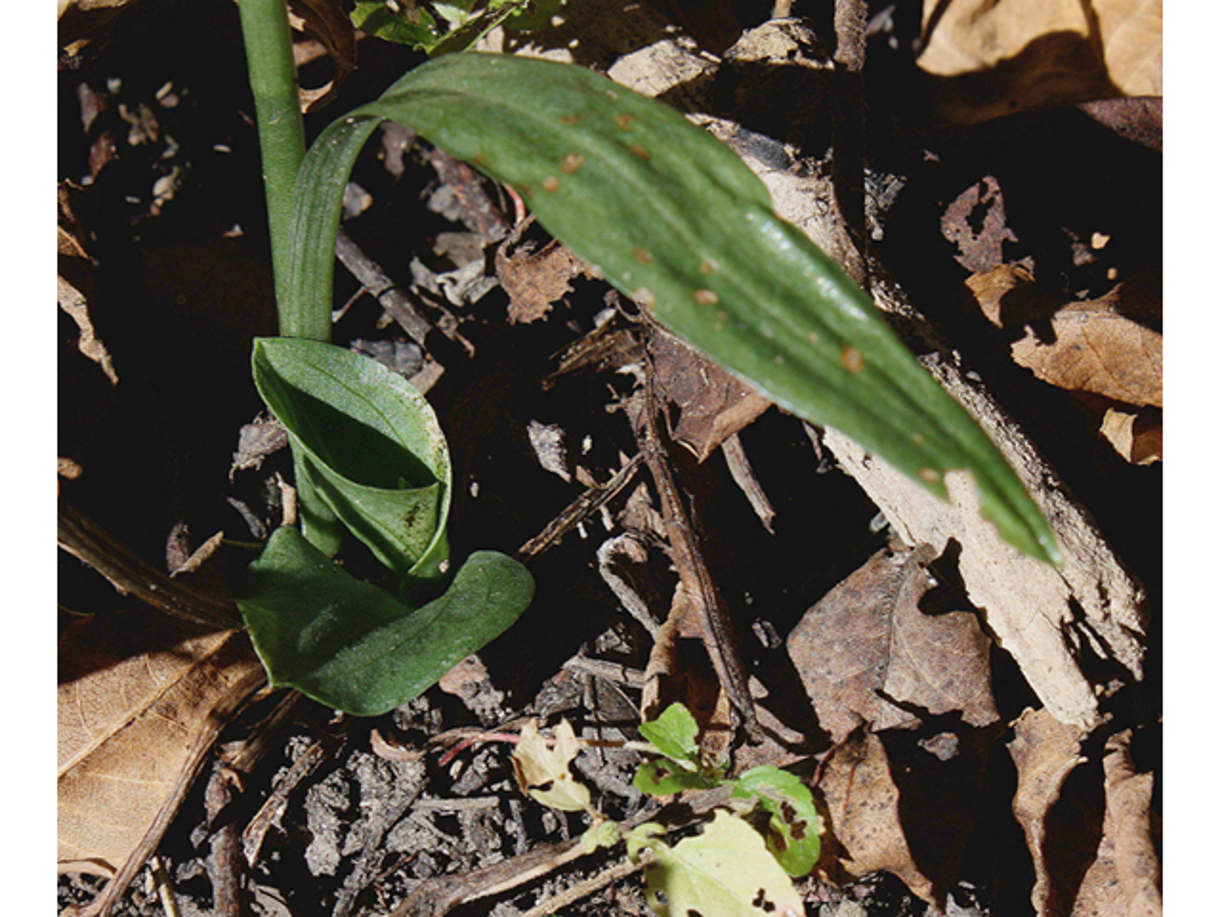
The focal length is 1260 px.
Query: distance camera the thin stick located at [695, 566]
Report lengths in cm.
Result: 22.1 centimetres
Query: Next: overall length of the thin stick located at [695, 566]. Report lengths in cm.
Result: 6.8 centimetres
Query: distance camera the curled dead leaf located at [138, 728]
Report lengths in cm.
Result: 21.2 centimetres
